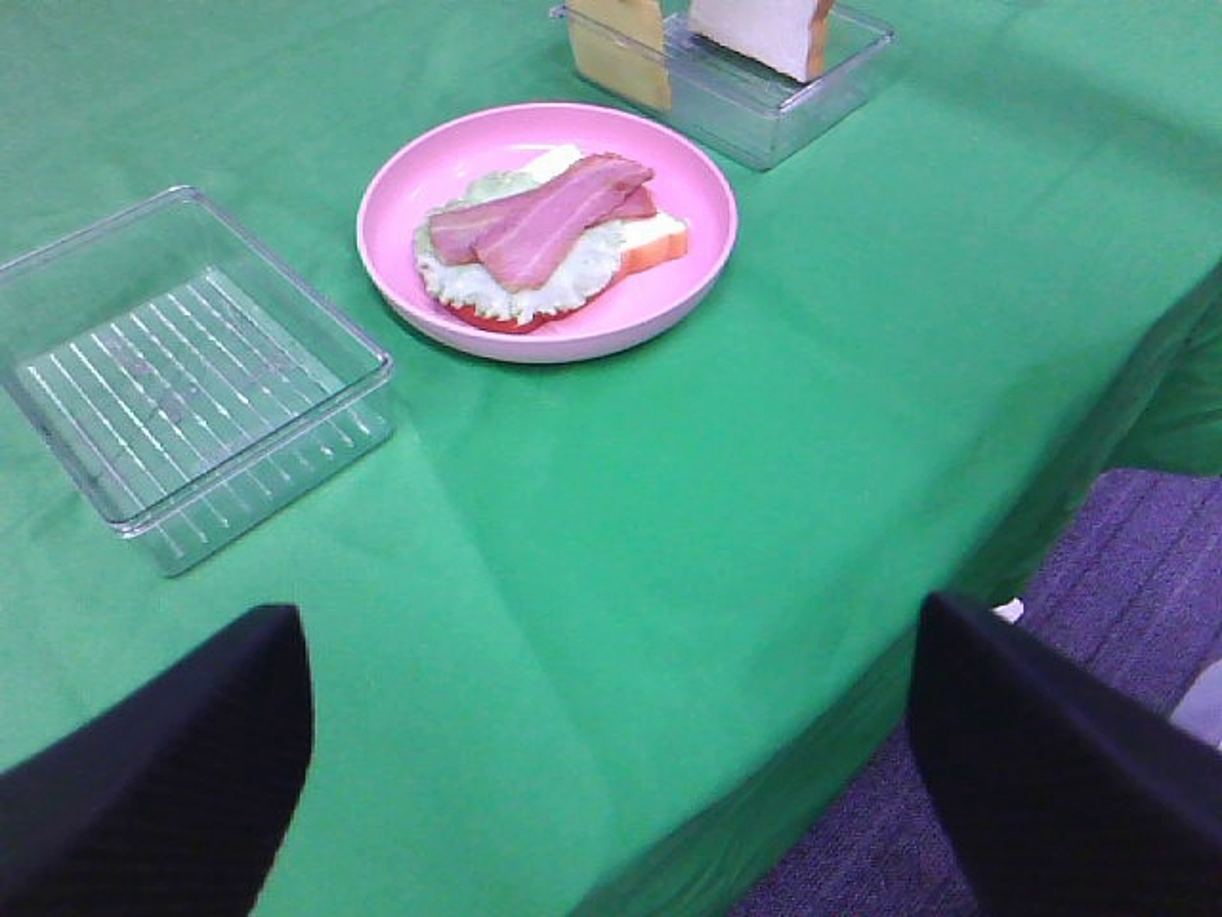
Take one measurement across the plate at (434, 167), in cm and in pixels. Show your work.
Actual size ≈ 20.7 cm
Edge pixels: (358, 233), (736, 233)
Apparent size = 736 - 358 = 378 px
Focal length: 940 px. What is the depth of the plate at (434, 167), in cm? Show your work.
Distance = focal length · actual size / apparent size = 940 · 20.7 / 378 = 51.5 cm
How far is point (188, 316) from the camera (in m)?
0.52
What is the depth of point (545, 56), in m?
0.69
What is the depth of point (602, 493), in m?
0.44
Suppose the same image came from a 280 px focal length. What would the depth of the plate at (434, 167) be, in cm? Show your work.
Distance = focal length · actual size / apparent size = 280 · 20.7 / 378 = 15.3 cm
